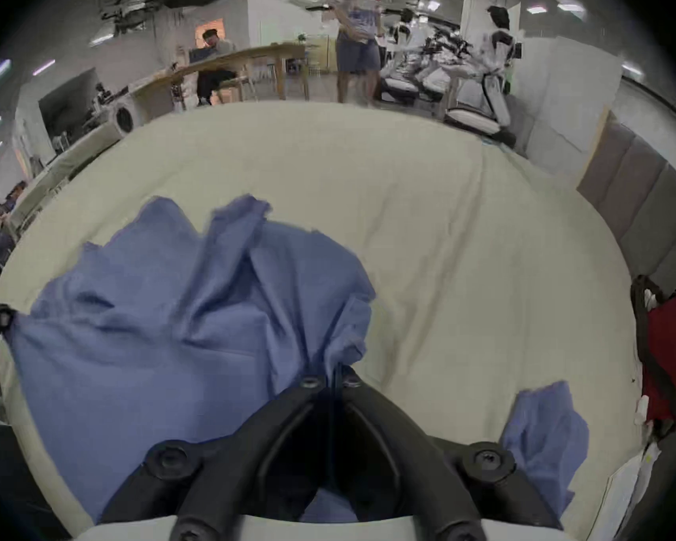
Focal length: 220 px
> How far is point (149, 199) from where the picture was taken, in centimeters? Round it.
27 cm.
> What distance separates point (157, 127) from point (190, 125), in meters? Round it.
0.32 m.
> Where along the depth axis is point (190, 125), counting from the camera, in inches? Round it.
21 in.
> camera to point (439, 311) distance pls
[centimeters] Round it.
18 cm.
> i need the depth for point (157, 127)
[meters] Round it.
0.62 m.
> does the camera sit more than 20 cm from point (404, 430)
No.
